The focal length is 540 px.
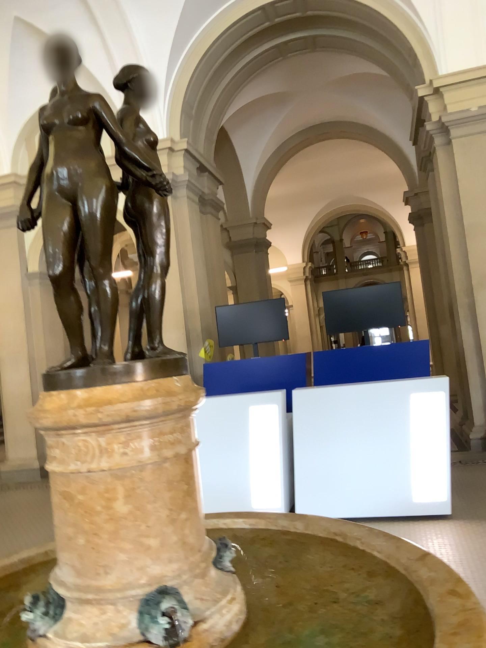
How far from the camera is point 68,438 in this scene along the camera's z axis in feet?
4.89

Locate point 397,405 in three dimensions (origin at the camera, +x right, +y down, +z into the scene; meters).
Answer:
(1.29, 0.70, 4.56)

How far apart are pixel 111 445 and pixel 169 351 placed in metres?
0.35

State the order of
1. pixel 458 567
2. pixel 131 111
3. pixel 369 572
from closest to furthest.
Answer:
pixel 131 111
pixel 369 572
pixel 458 567

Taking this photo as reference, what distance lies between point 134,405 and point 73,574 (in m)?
0.49

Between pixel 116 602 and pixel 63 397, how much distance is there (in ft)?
1.85

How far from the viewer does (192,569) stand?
156 cm

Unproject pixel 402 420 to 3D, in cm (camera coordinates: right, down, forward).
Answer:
(133, 83, 455)

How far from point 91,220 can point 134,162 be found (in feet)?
0.82

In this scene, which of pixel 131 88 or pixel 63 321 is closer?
pixel 63 321

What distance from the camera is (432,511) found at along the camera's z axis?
451 centimetres

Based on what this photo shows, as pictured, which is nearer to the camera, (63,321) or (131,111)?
(63,321)

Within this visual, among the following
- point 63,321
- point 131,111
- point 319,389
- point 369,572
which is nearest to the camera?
point 63,321

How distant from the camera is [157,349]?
1.70 metres

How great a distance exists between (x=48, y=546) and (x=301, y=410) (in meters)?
2.84

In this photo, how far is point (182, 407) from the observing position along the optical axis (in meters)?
1.58

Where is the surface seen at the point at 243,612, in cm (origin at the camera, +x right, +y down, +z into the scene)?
(0, 87, 161)

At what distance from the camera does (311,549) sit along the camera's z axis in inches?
85.3

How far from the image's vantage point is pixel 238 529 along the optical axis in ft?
7.96

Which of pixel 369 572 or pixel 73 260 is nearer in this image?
pixel 73 260

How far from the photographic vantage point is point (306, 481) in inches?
187

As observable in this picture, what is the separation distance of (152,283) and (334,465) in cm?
344

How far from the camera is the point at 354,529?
7.08 feet
